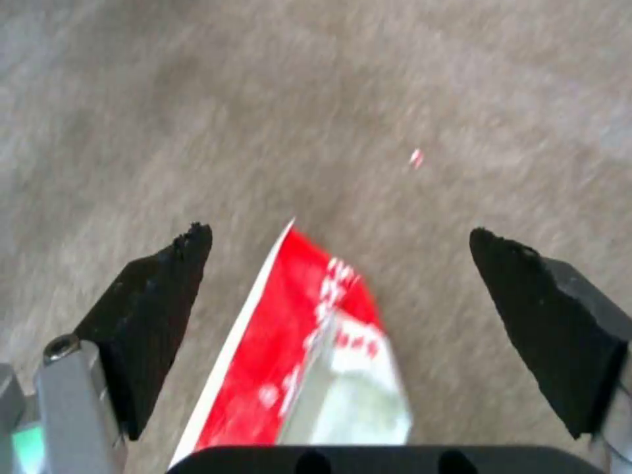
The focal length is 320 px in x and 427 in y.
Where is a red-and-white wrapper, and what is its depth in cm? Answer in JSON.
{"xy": [308, 301], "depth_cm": 19.3}
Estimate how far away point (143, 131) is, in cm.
28.7
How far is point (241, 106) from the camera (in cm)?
28.6
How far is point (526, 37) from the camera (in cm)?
28.7
